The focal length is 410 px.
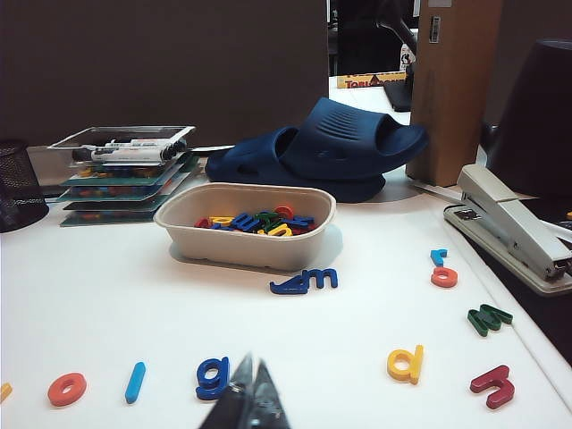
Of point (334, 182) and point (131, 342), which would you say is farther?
point (334, 182)

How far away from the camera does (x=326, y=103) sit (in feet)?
1.752

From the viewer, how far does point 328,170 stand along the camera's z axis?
0.515m

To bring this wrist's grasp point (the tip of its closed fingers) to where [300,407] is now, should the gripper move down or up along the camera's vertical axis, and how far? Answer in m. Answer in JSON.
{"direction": "down", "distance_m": 0.091}

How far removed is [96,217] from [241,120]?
28.3cm

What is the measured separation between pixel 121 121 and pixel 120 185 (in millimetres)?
203

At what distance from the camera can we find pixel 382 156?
19.29 inches

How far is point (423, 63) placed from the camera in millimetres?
516

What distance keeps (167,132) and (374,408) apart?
0.480 metres

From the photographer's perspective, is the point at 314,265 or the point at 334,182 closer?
the point at 314,265

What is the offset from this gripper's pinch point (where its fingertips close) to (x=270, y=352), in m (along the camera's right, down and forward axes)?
(-0.007, 0.070, 0.218)

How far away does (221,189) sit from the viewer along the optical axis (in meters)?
0.494

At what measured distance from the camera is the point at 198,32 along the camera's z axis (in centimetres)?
62.5

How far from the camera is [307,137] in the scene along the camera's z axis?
1.688ft

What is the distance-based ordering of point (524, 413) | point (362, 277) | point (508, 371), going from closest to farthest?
point (524, 413)
point (508, 371)
point (362, 277)

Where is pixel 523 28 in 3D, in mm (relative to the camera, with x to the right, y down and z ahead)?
(356, -284, 625)

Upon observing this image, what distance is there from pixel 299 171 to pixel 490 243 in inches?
9.44

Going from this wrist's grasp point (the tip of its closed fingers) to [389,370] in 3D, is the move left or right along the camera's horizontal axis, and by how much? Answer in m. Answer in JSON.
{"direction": "right", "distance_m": 0.078}

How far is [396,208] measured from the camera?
509 mm

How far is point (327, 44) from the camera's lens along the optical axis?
64.0 centimetres

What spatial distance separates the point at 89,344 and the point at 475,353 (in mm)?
302

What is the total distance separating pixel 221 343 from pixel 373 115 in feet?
1.147

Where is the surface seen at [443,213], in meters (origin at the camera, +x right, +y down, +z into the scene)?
(0.184, 0.000, 0.492)

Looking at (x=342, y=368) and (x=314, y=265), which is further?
(x=314, y=265)

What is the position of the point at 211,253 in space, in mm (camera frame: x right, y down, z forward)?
(-82, 41, 416)

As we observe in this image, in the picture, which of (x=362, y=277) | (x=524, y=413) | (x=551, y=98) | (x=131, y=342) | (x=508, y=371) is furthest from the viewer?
(x=551, y=98)

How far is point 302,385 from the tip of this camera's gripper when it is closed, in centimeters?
20.7
